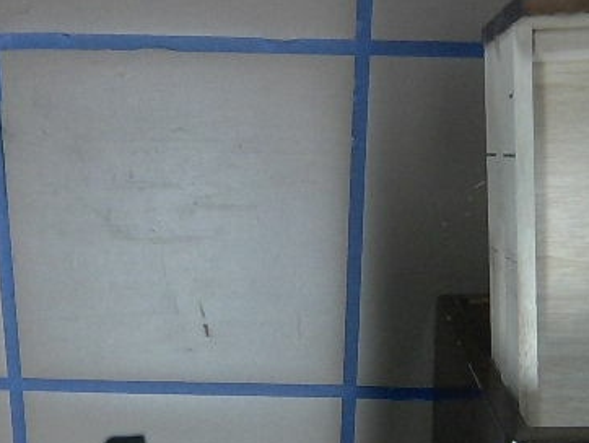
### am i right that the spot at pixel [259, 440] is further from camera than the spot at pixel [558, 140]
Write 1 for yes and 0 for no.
1

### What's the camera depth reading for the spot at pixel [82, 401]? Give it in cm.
54.5 centimeters

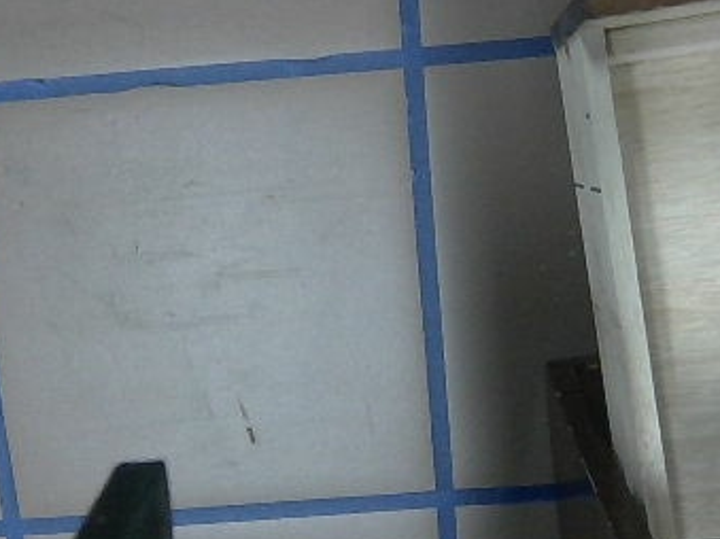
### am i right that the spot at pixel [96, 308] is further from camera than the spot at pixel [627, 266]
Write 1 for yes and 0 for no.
1

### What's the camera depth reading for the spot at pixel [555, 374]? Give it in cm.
51.2 centimeters

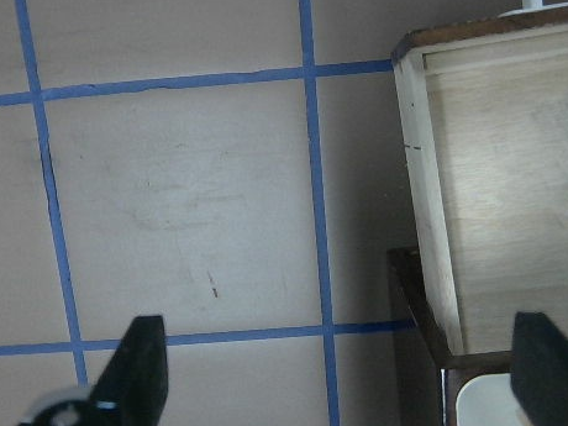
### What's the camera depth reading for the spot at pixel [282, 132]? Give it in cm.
50.0 centimeters

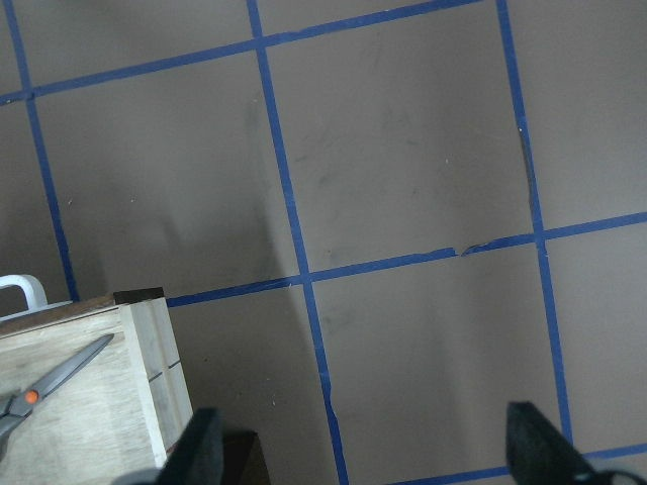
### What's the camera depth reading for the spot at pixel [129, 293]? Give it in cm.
33.5 centimeters

